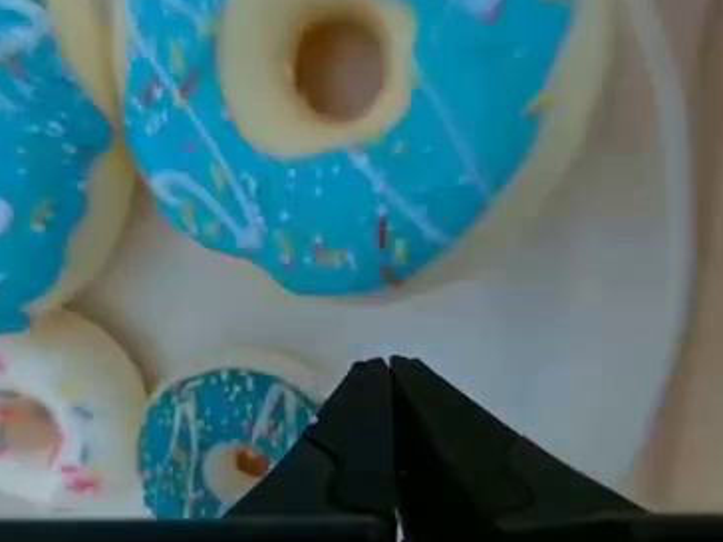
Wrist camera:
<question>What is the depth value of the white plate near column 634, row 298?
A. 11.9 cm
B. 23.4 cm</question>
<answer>A.</answer>
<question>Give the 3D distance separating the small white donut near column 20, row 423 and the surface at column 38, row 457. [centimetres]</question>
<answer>0.8 cm</answer>
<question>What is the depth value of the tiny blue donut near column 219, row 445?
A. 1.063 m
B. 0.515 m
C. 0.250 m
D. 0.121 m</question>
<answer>D.</answer>
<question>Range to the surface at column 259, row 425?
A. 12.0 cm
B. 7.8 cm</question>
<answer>A.</answer>
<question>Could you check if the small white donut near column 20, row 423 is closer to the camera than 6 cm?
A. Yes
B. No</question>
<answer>B.</answer>
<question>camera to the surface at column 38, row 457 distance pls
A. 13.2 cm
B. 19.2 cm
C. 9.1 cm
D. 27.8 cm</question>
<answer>A.</answer>
